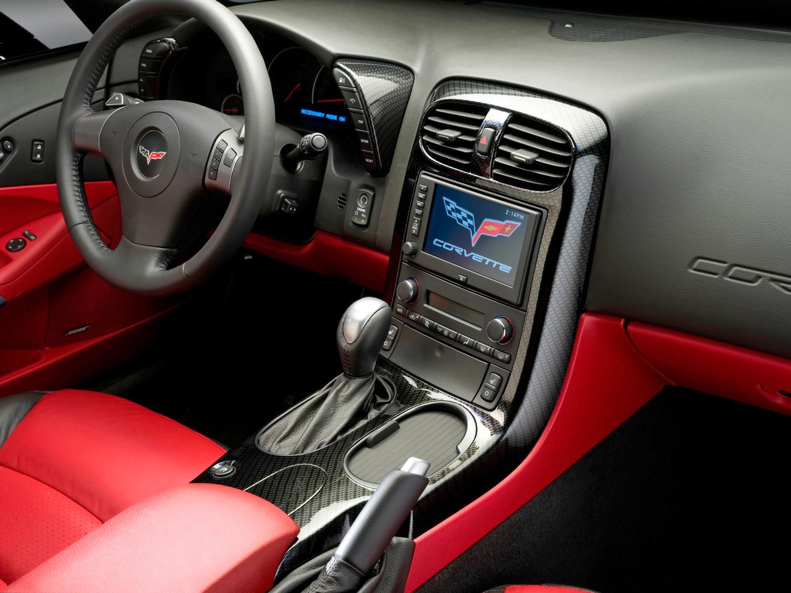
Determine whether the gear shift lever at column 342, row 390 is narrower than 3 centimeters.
no
